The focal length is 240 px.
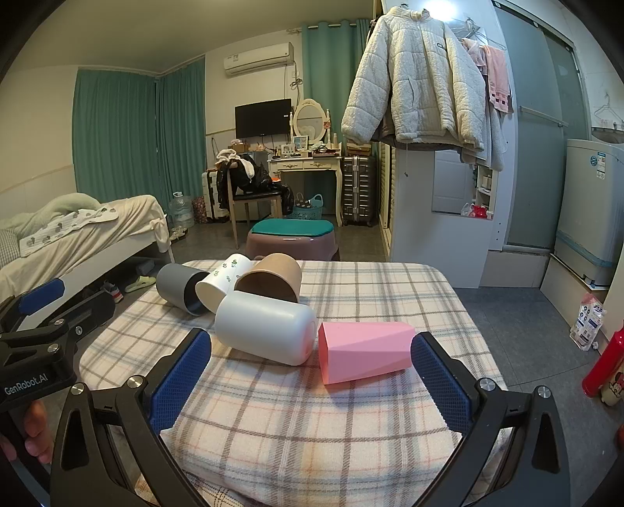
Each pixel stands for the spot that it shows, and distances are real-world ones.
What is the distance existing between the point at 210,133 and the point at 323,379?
3.39 metres

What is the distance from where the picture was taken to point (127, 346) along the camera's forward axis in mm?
263

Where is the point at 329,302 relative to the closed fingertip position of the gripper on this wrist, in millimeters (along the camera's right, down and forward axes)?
(26, 27, 240)

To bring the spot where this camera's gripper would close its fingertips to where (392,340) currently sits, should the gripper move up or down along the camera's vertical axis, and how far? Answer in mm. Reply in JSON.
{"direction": "down", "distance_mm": 40}

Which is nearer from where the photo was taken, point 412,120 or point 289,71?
point 412,120

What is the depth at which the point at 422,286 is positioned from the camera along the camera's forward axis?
0.40m

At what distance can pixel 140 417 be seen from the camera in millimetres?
45

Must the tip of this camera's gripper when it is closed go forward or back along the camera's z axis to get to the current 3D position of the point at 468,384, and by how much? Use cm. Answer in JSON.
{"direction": "back", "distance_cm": 6.7}

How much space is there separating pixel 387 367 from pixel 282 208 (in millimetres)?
1757

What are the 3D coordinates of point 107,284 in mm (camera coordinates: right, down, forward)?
(-1396, 158, 1198)

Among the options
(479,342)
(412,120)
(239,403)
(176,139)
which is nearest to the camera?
(239,403)

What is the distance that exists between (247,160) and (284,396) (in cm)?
204.0

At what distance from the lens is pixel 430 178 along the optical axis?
1.05m

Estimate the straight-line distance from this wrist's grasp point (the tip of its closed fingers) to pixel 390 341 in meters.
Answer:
0.12

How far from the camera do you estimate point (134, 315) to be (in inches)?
13.26

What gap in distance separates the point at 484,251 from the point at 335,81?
2.34 meters

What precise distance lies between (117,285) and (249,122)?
229.3 centimetres

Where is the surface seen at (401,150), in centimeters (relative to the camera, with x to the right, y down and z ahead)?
(43.4, -53.8, 101.6)

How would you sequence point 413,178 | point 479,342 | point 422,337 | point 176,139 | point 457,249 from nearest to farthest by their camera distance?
1. point 422,337
2. point 479,342
3. point 413,178
4. point 457,249
5. point 176,139

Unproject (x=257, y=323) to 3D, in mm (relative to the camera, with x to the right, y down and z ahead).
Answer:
(-56, 64, 239)

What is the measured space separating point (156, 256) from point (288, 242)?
152.6 cm

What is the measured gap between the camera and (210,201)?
2.69 meters

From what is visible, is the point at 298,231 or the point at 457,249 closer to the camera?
the point at 298,231

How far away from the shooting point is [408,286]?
0.40m

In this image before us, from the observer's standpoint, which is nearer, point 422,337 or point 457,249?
point 422,337

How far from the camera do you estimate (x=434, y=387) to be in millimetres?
79

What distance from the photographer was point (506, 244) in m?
1.12
